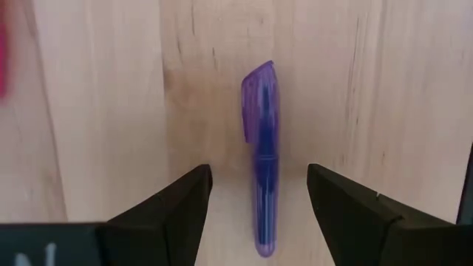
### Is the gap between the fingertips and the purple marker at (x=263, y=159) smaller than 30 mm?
yes

